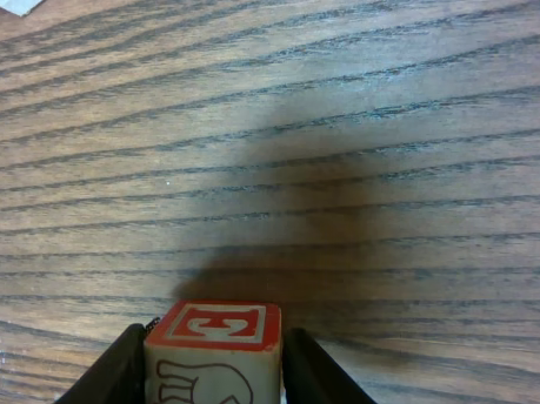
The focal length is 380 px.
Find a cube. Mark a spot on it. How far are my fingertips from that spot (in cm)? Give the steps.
Where the fingertips would meet: pixel (226, 347), depth ≈ 9.5 cm
Cube: pixel (213, 342), depth ≈ 8.2 cm
Ahead = object depth - fingertip depth = 8.2 - 9.5 = -1.3 cm
Right of the fingertips ≈ -0.3 cm
Down from the fingertips ≈ -0.6 cm
Straight-line distance = √(ahead² + right² + down²) = √((-1.3)² + (-0.3)² + (-0.6)²) = 1.5 cm
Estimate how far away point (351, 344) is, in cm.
10.3
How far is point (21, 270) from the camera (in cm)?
12.6
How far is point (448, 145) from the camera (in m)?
0.093
